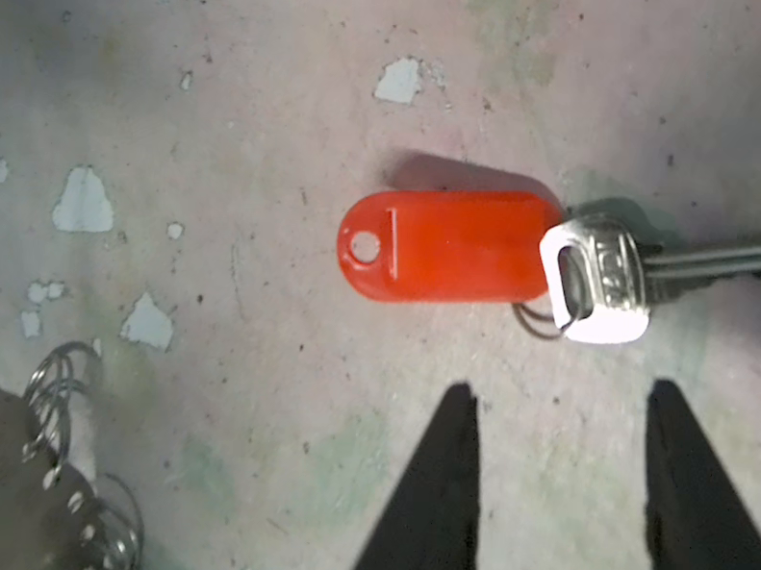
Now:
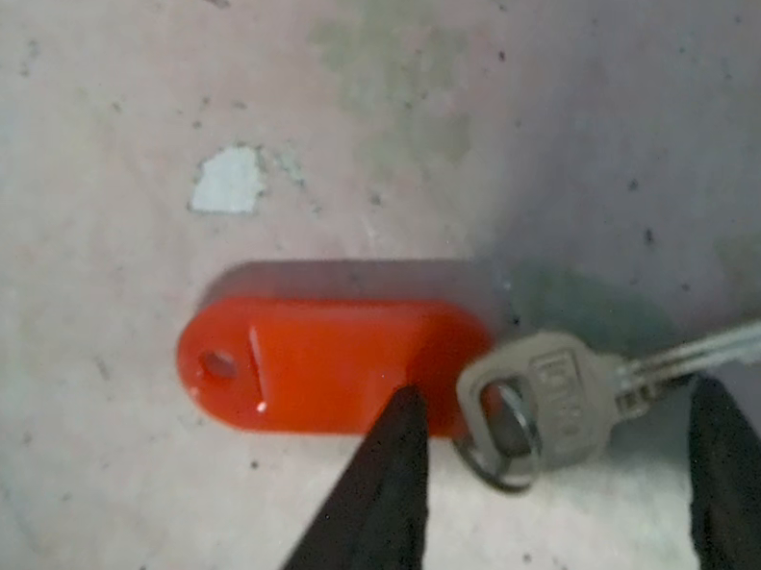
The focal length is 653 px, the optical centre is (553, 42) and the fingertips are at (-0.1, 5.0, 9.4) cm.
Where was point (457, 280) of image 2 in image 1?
[534, 172]
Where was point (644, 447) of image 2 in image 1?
[655, 329]
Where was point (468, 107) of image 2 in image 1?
[555, 49]
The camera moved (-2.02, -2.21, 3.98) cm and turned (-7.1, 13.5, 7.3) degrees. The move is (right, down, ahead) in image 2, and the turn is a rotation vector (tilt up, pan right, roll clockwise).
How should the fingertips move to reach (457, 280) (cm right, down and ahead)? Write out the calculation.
In image 1: (534, 172)
Lens distortion: small
Corrected for the turn = (534, 172) rotated by (7.1, -13.5, -7.3) degrees = (390, 103)
Shift in y = 103 - 280 = -177 px
Pixels from centre = 103 - 42 = 61 px
Depth = (focal length * move down - pixels from centre * move ahead) / shift = (653 * (-2.21) - 61 * 3.98) / (-177) = (-1443.13 - 242.78) / (-177) = -1685.91 / (-177) = 9.5 cm
Right of the camera ~ -1.4 cm
Down from the camera ~ 3.2 cm
From the fingertips = (right, down, depth) - fingertips = (-1.4, 3.2, 9.5) - (-0.1, 5.0, 9.4) = (-1.3, -1.8, 0.1) cm
If I closed now, would that point be between the fingertips? maybe
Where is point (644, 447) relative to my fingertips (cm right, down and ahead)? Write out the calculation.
In image 1: (655, 329)
Lens distortion: small
Corrected for the turn = (655, 329) rotated by (7.1, -13.5, -7.3) degrees = (528, 229)
Shift in y = 229 - 447 = -218 px
Pixels from centre = 229 - 42 = 187 px
Depth = (focal length * move down - pixels from centre * move ahead) / shift = (653 * (-2.21) - 187 * 3.98) / (-218) = (-1443.13 - 744.26) / (-218) = -2187.39 / (-218) = 10.0 cm
Right of the camera ~ 1.4 cm
Down from the camera ~ 5.8 cm
From the fingertips = (right, down, depth) - fingertips = (1.4, 5.8, 10.0) - (-0.1, 5.0, 9.4) = (1.5, 0.8, 0.6) cm
If I closed now, would that point be between the fingertips? yes
